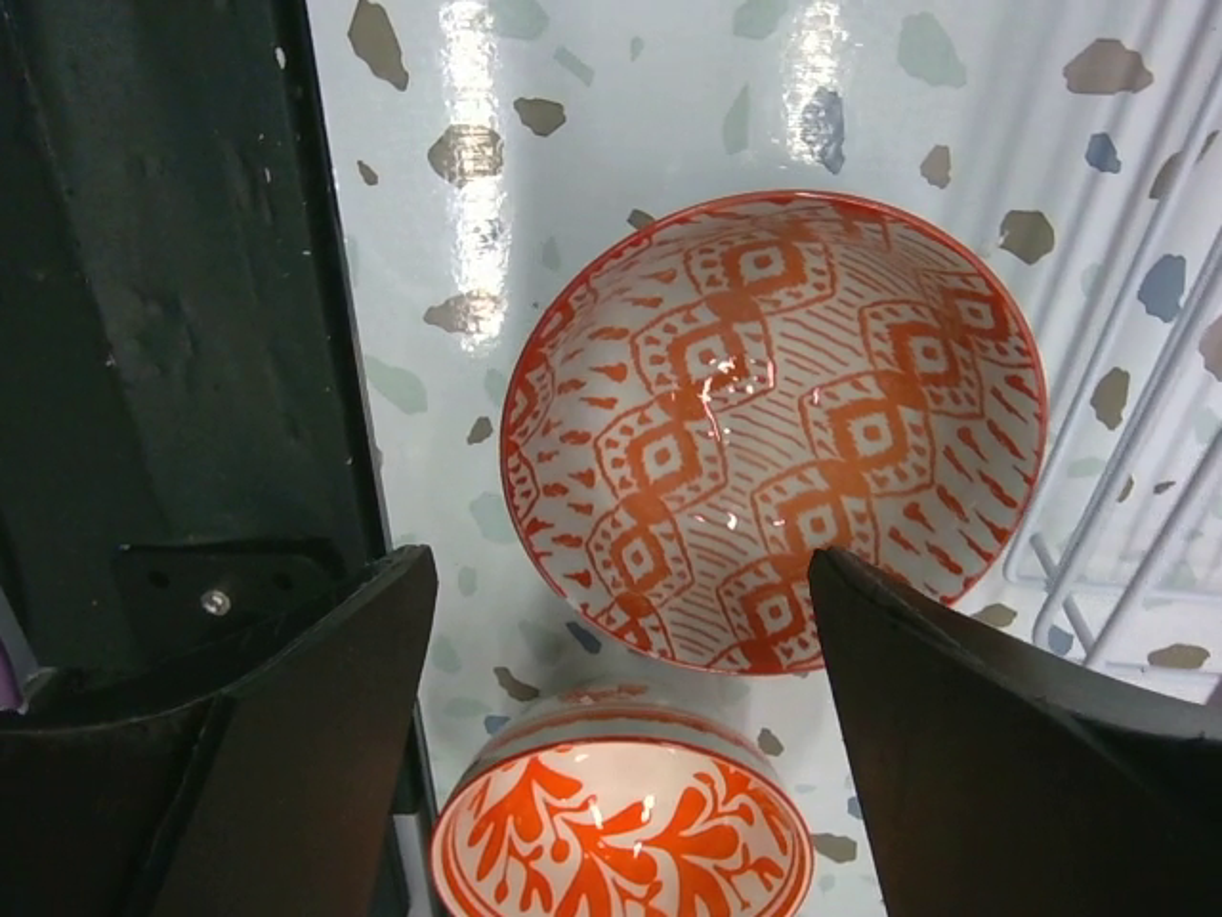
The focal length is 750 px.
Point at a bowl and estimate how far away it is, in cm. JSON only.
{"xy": [787, 373], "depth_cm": 20.3}
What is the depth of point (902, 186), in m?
0.19
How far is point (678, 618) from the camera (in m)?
0.20
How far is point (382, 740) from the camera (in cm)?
11.5
